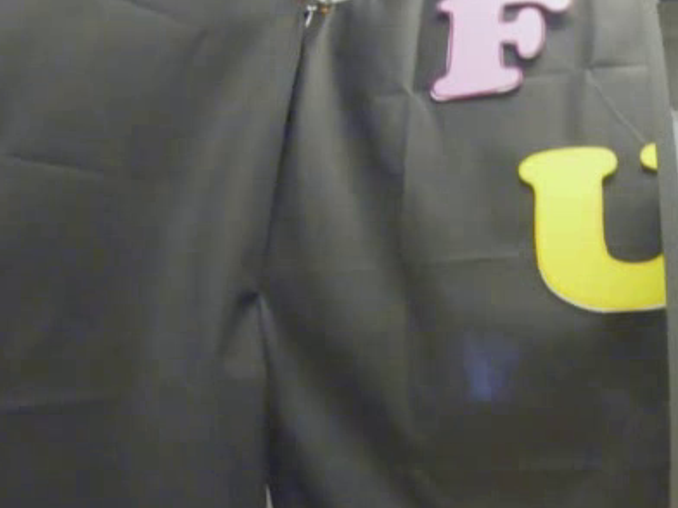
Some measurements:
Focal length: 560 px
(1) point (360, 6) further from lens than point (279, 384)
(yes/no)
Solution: Yes
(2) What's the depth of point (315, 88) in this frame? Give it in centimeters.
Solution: Approximately 127 centimeters
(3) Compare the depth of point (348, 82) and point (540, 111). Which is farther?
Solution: Point (348, 82)
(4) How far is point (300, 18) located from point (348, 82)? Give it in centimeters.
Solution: Approximately 36 centimeters
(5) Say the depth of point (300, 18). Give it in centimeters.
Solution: Approximately 142 centimeters
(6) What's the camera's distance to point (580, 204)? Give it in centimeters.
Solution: Approximately 86 centimeters
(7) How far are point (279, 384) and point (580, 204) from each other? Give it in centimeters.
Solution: Approximately 69 centimeters
